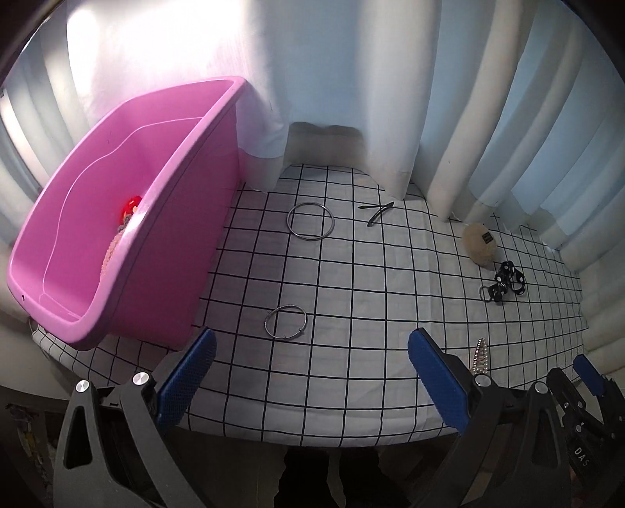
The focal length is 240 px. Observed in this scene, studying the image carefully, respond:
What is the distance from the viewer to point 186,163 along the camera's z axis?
0.163 m

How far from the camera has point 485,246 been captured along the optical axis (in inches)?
12.71

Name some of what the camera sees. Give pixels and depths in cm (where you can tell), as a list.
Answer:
- fluffy beige ball [479, 244]: 32.7 cm
- large silver ring [310, 220]
- red-and-pink headband [132, 204]: 31.5 cm
- pink tub [164, 273]: 18.9 cm
- small silver bangle [286, 322]
- black dotted scrunchie [504, 281]: 31.4 cm

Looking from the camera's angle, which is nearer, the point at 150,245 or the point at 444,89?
the point at 150,245

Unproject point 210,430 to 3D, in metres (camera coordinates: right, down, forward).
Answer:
(-0.123, 0.205, 0.217)

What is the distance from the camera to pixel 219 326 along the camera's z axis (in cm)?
28.2

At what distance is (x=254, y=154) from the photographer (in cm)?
32.9

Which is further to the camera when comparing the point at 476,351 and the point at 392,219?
the point at 392,219

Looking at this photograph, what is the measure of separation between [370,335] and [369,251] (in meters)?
0.123

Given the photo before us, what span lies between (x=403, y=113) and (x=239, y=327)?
0.347m

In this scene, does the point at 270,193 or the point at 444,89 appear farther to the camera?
the point at 270,193

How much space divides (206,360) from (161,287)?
130 millimetres

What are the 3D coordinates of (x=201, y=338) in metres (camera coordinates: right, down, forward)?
(-0.050, 0.034, 0.095)

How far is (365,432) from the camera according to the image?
0.753 ft

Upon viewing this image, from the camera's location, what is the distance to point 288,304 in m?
0.303

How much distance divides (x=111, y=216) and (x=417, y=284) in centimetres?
50.6

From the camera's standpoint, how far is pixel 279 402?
0.799ft

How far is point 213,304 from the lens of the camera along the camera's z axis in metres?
0.294
